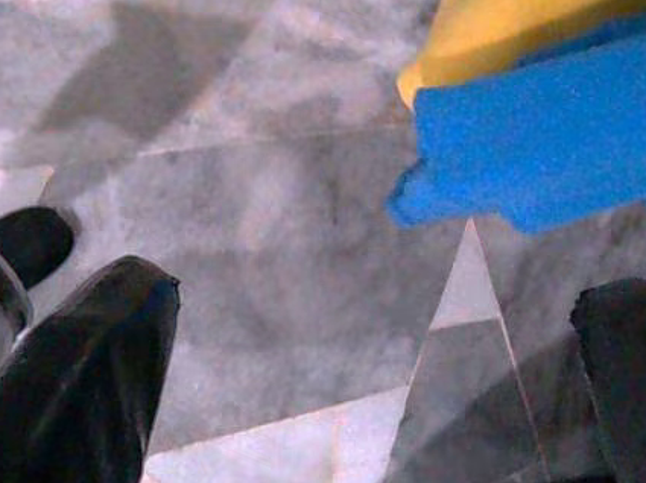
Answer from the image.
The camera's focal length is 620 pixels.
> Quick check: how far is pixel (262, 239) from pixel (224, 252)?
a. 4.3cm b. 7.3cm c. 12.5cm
a.
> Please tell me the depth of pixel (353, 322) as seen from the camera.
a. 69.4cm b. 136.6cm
a.
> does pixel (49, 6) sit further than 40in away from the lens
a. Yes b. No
b.
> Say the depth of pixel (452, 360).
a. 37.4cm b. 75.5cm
b.
